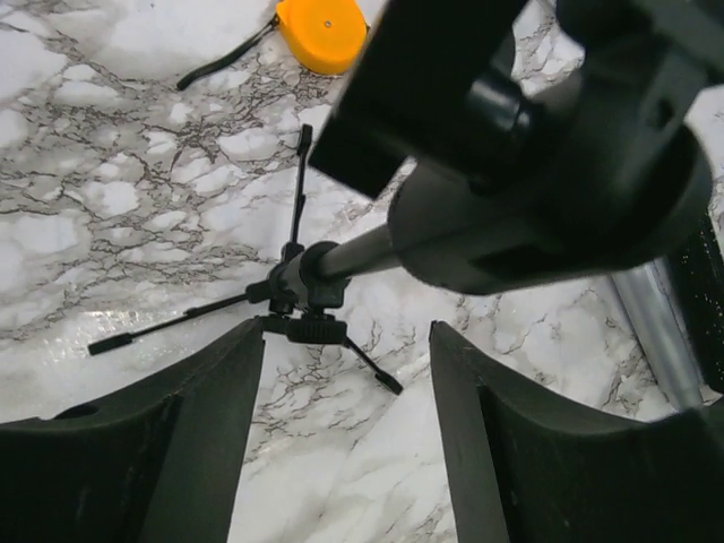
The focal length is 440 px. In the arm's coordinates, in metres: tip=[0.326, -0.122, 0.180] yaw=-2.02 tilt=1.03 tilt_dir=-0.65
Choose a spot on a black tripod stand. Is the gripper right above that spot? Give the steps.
Black tripod stand: at (318, 327)
Spot straight below the gripper: (340, 332)
Error right in the picture ≈ -0.008 m
Error up in the picture ≈ 0.002 m
Picture right, in the arm's axes = (cos(yaw), sin(yaw)) = (cos(-2.02), sin(-2.02)) = (-0.434, -0.901)
Picture up, in the arm's axes = (-sin(yaw), cos(yaw)) = (0.901, -0.434)
Move = error right × picture right + error up × picture up = -0.008 × (-0.434, -0.901) + 0.002 × (0.901, -0.434) = (0.005, 0.006) m
Goal = tip + move = (0.326, -0.122) + (0.005, 0.006) = (0.331, -0.116) m
Distance to move = √(0.005² + 0.006²) = 0.008 m
Lined up (within 0.02 m)? 0.008 < 0.02, so yes
